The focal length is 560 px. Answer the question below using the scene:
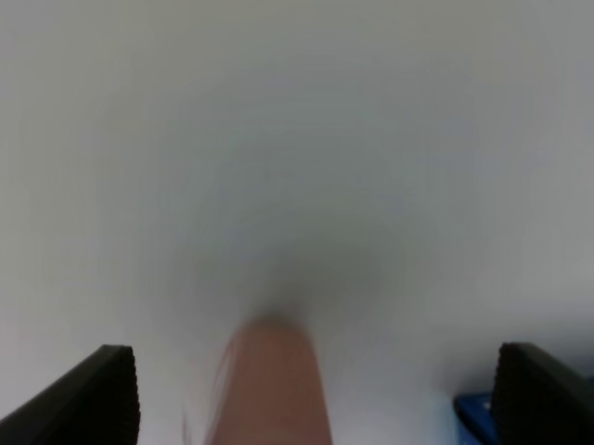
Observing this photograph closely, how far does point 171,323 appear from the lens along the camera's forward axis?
19.2 cm

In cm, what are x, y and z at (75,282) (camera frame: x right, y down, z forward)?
(-7.4, 2.1, 18.9)

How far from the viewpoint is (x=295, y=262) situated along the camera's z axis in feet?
0.63

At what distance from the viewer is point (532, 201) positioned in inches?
7.75

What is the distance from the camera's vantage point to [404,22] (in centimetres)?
19.0

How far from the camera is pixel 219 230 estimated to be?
19.0 centimetres

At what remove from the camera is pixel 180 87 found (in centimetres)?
18.6

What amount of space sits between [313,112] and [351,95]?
0.01 metres

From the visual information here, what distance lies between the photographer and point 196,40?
18.6 centimetres

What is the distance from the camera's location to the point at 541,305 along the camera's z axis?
0.20m

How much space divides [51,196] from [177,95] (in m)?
0.05

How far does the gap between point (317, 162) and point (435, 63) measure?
0.05 meters

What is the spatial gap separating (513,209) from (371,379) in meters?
0.08

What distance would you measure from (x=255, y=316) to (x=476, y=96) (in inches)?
4.18

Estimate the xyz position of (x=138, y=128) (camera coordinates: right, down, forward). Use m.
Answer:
(-0.052, -0.030, 0.186)

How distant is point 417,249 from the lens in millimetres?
195

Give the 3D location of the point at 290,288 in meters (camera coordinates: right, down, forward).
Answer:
(-0.002, 0.024, 0.193)

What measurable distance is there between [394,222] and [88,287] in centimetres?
10.5
